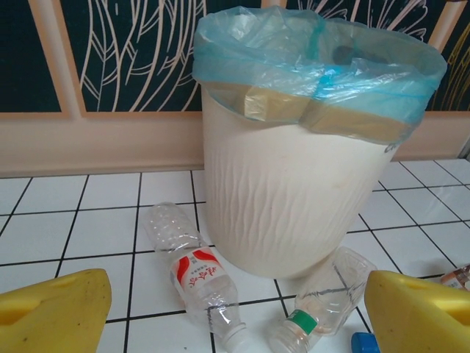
Starting at the blue cap at (363,342) in the picture, which direction, left or right, leads horizontally to the bottle at (208,292)?
[A] right
[B] left
B
With the camera's leftward direction counted as positive, is the sideways correction the gripper needs to line up with the blue cap at (363,342) positive or negative?
[A] positive
[B] negative
B
